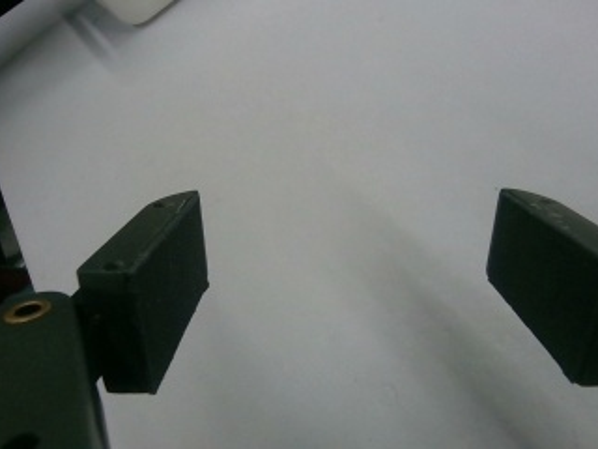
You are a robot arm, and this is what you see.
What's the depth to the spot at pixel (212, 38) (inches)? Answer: 11.5 inches or so.
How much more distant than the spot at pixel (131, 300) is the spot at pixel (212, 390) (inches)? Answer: About 3.4 inches.
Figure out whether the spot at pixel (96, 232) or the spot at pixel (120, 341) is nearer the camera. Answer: The spot at pixel (120, 341) is closer to the camera.
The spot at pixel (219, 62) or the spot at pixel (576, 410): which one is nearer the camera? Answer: The spot at pixel (576, 410) is closer.
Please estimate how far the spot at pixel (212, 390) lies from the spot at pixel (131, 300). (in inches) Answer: That's roughly 3.9 inches.
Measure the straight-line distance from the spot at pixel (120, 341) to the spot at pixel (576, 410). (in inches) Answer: It's about 4.9 inches.
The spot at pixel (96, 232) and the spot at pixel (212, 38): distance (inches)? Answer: I'd say 6.3 inches.
